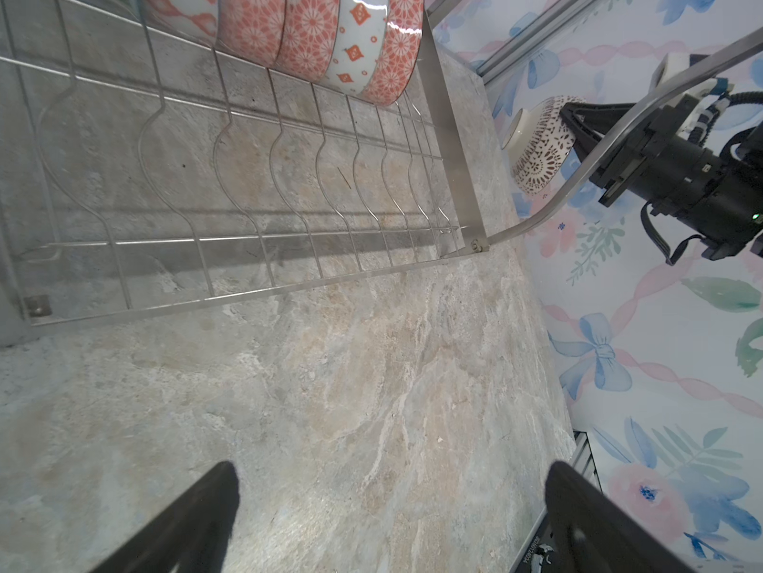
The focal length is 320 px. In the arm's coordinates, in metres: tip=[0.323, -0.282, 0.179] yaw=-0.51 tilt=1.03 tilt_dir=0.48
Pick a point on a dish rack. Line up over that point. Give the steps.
Dish rack: pixel (185, 180)
Going straight down, the gripper lands at: (219, 443)
Offset right in the image: about -0.050 m
Offset up in the image: about 0.163 m
Image right, in the arm's axes = (cos(yaw), sin(yaw)) = (cos(-0.51), sin(-0.51)) = (0.873, -0.488)
Image up, in the arm's axes = (-sin(yaw), cos(yaw)) = (0.488, 0.873)
Move = offset right * image right + offset up * image up = -0.050 * (0.873, -0.488) + 0.163 * (0.488, 0.873) = (0.036, 0.167) m
New position = tip + move = (0.323, -0.282) + (0.036, 0.167) = (0.359, -0.115) m
Distance to move = sqrt(0.036^2 + 0.167^2) = 0.171 m
Lined up to begin with (within 0.02 m)? 0.171 >= 0.02, so no
